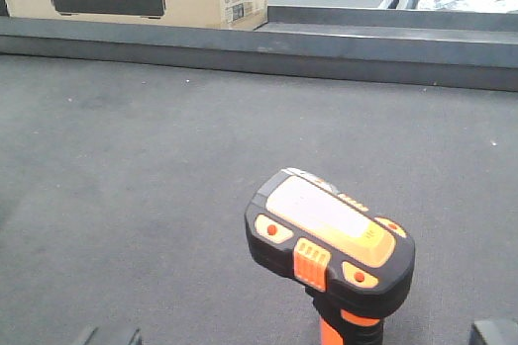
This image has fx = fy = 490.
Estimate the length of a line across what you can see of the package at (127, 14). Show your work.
True size ≈ 52.1 cm
Edge pixels: (9, 14), (265, 14)
Apparent size = 265 − 9 = 256 px
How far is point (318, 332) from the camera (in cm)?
44.5
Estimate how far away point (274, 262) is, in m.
0.292
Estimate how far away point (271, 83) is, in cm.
88.2
